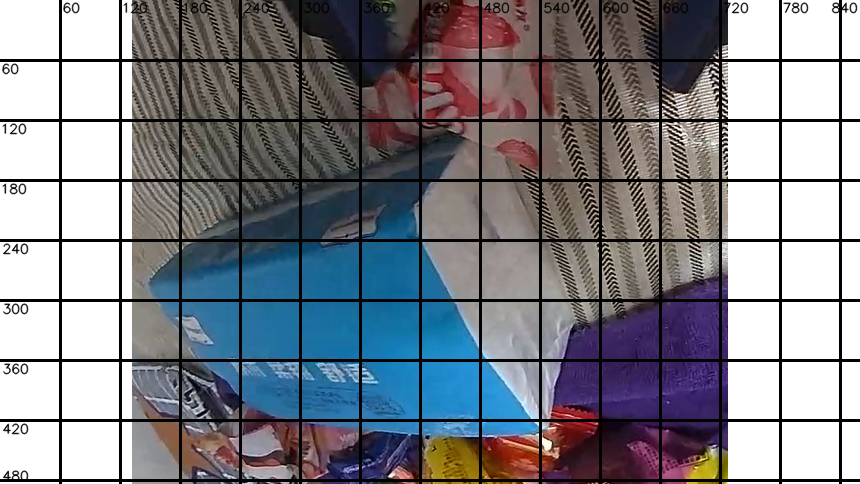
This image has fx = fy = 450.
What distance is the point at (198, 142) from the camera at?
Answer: 187 millimeters.
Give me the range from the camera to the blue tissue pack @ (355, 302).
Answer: 113 millimeters.
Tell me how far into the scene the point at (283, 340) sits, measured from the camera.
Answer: 138 millimeters.
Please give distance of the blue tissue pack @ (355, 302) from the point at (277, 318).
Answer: 35 millimeters.
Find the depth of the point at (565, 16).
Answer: 107 millimeters.
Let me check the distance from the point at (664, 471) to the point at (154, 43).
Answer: 295 millimeters.
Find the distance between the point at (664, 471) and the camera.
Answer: 159 millimeters.
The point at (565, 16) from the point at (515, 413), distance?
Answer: 113 millimeters.
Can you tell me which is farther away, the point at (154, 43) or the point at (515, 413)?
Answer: The point at (154, 43).
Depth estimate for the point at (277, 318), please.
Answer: 132 millimeters.
